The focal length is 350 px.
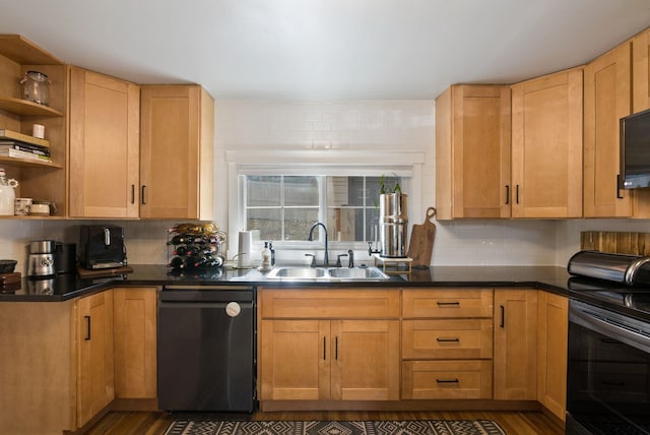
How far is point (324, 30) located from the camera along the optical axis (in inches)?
72.9

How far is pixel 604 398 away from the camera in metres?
1.66

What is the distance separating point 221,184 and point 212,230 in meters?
0.43

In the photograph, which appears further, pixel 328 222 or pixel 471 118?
pixel 328 222

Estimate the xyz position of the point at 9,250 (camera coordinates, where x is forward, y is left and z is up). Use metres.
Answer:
(2.16, 1.95, -0.20)

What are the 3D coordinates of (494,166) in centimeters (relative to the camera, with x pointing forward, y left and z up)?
(254, -123, 37)

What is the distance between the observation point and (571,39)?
6.37 feet

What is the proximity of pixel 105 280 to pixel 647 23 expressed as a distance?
3.36 metres

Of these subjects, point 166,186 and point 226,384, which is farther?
point 166,186

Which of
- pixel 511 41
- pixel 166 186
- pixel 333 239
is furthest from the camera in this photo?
pixel 333 239

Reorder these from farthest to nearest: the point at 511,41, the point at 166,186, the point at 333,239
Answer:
the point at 333,239 → the point at 166,186 → the point at 511,41

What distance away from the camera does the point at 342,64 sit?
7.34ft

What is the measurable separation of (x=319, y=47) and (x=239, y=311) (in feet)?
5.39

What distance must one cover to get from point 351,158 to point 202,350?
1788 mm

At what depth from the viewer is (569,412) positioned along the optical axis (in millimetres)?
1893

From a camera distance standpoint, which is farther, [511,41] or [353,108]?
[353,108]

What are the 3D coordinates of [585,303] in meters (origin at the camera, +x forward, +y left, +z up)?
(1.78, -1.33, -0.44)

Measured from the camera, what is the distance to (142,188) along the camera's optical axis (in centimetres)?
254

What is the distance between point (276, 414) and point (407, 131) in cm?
231

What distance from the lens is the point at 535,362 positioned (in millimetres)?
2199

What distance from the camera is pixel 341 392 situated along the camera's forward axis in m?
2.20

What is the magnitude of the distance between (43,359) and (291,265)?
1630 mm

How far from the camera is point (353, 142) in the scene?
114 inches
